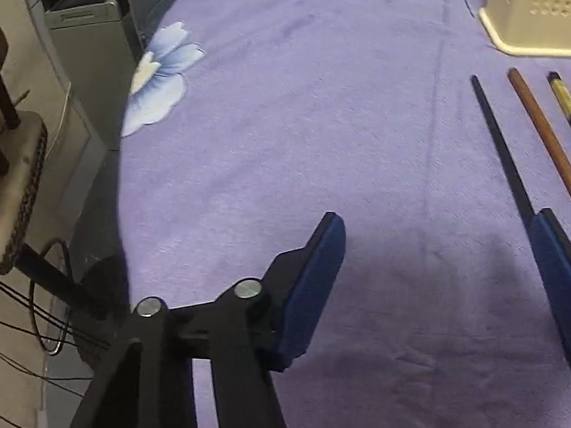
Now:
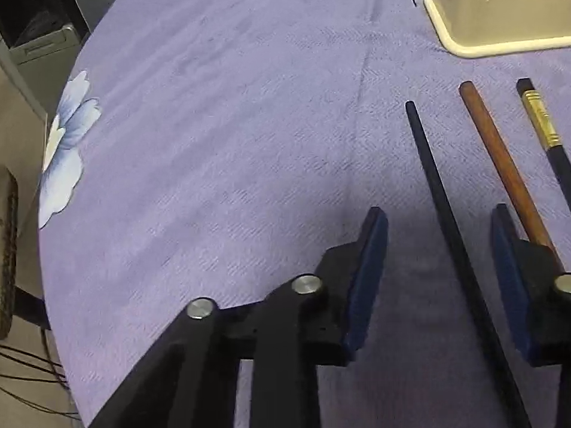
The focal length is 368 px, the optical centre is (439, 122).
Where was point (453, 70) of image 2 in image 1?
[503, 60]
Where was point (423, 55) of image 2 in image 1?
[480, 48]
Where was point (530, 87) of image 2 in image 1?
[557, 77]
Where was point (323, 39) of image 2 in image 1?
[406, 28]
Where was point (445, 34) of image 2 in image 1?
[496, 37]
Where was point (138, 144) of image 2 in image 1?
[248, 79]
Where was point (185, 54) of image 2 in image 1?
[288, 22]
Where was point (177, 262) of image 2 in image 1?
[288, 161]
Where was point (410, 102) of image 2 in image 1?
[474, 76]
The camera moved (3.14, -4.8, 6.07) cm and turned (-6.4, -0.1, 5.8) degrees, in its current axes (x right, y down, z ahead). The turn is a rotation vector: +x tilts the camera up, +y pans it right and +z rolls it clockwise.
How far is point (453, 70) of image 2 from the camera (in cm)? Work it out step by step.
Same point in image 1: (503, 60)
Lens distortion: small
With the camera's turn undone = (503, 60) rotated by (6.4, 0.1, -5.8) degrees = (496, 10)
Shift in y = 10 - 70 = -60 px
Pixels from centre = 10 - 122 = -112 px
Depth = (focal length · move down - pixels from centre · move ahead) / shift = (368 · (-4.8) - (-112) · 6.07) / (-60) = (-1766.4 - (-679.84)) / (-60) = -1086.56 / (-60) = 18.1 cm
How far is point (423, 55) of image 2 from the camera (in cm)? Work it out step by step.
Same point in image 1: (480, 48)
Lens distortion: small
With the camera's turn undone = (480, 48) rotated by (6.4, 0.1, -5.8) degrees = (472, 0)
Shift in y = 0 - 55 = -55 px
Pixels from centre = 0 - 122 = -122 px
Depth = (focal length · move down - pixels from centre · move ahead) / shift = (368 · (-4.8) - (-122) · 6.07) / (-55) = (-1766.4 - (-740.54)) / (-55) = -1025.86 / (-55) = 18.7 cm
